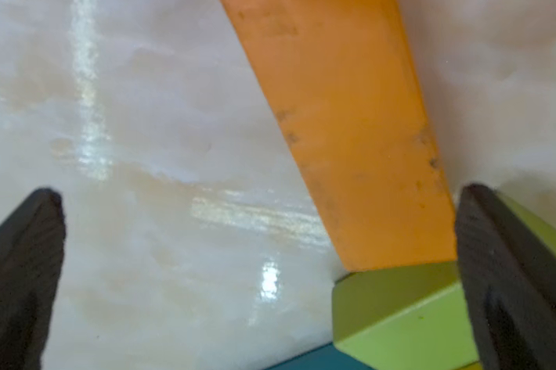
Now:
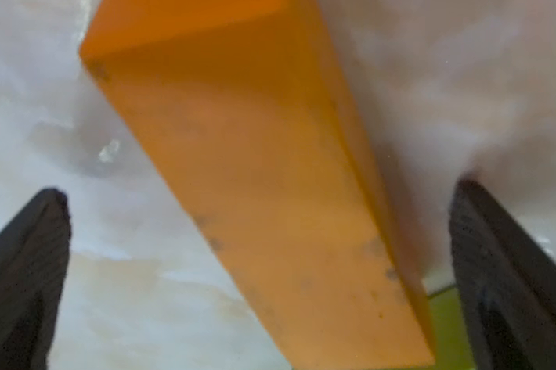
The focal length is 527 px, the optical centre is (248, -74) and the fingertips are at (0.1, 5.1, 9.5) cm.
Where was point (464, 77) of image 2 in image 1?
[495, 1]
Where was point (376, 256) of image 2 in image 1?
[423, 146]
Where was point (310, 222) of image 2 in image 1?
[370, 116]
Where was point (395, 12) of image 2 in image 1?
out of view
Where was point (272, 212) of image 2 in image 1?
[341, 101]
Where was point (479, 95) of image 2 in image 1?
[507, 16]
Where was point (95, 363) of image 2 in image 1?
[152, 293]
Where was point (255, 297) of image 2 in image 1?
[319, 190]
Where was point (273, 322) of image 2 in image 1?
[331, 216]
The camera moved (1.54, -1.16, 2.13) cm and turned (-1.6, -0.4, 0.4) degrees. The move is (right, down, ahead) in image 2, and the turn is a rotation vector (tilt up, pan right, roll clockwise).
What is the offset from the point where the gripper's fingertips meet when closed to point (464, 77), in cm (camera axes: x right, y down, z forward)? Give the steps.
Match in image 1: (495, 1)
Lens distortion: small
Without the rotation = (495, 1) rotated by (1.6, 0.4, -0.4) degrees = (499, -15)
Disparity in y = -15 − 77 = -92 px
Pixels from centre = -15 − (-74) = 59 px
Depth = (focal length × move down − pixels from centre × move ahead) ÷ disparity = (527 × (-1.16) − 59 × 2.13) ÷ (-92) = (-611.32 − 125.67) ÷ (-92) = -736.99 ÷ (-92) = 8.0 cm
Right of the camera = (x − centre x) × depth ÷ focal length = (464 − 248) × 8.0 ÷ 527 = 3.3 cm
Down from the camera = (y − centre y) × depth ÷ focal length = (77 − (-74)) × 8.0 ÷ 527 = 2.3 cm
From the fingertips = (right, down, depth) − fingertips = (3.3, 2.3, 8.0) − (0.1, 5.1, 9.5) = (3.2, -2.8, -1.5) cm
Between the fingers? no
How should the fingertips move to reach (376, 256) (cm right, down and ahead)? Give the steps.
Match in image 1: (423, 146)
Lens distortion: small
Without the rotation = (423, 146) rotated by (1.6, 0.4, -0.4) degrees = (427, 128)
Disparity in y = 128 − 256 = -128 px
Pixels from centre = 128 − (-74) = 202 px
Depth = (focal length × move down − pixels from centre × move ahead) ÷ disparity = (527 × (-1.16) − 202 × 2.13) ÷ (-128) = (-611.32 − 430.26) ÷ (-128) = -1041.58 ÷ (-128) = 8.1 cm
Right of the camera ≈ 2.0 cm
Down from the camera ≈ 4.8 cm
From the fingertips = (right, down, depth) − fingertips = (2.0, 4.8, 8.1) − (0.1, 5.1, 9.5) = (1.9, -0.3, -1.4) cm
Between the fingers? yes
